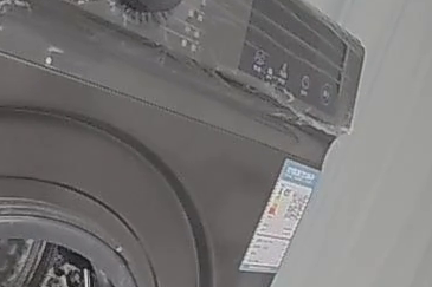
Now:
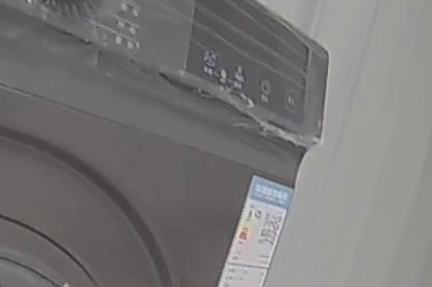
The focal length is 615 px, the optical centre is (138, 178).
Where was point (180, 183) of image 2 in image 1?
[222, 161]
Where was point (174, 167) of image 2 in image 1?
[219, 151]
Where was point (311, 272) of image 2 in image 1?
[325, 232]
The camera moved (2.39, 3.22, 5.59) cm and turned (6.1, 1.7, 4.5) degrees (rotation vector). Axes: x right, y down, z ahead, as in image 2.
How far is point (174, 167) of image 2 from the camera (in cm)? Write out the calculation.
Same point in image 1: (219, 151)
Lens distortion: small
With the camera's turn undone = (219, 151) rotated by (-6.1, -1.7, -4.5) degrees = (201, 211)
Shift in y = 211 - 167 = 44 px
Pixels from centre = 211 - 178 = 33 px
Depth = (focal length × move down - pixels from centre × move ahead) / shift = (615 × 3.22 - 33 × 5.59) / 44 = (1980.3 - 184.47) / 44 = 1795.83 / 44 = 40.8 cm
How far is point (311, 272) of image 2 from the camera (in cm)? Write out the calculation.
Same point in image 1: (325, 232)
Lens distortion: too large to triangulate
Depth ≈ 146.8 cm
